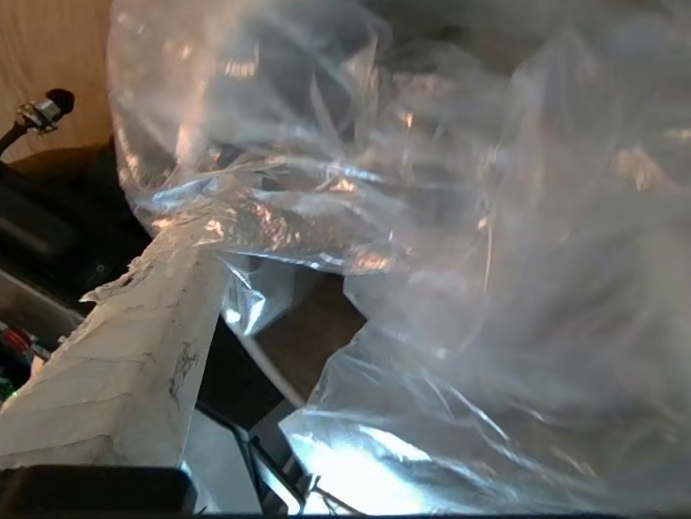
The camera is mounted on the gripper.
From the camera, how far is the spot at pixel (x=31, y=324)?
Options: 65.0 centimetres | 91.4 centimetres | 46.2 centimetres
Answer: 46.2 centimetres
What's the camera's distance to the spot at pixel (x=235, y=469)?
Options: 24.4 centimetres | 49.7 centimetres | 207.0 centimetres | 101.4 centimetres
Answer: 49.7 centimetres
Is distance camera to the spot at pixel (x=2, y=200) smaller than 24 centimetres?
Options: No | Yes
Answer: No
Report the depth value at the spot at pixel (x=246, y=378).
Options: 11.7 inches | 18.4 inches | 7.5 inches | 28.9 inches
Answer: 18.4 inches
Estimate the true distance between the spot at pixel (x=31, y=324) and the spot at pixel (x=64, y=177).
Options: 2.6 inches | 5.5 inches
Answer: 5.5 inches
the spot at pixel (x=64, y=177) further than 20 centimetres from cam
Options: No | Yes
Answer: Yes
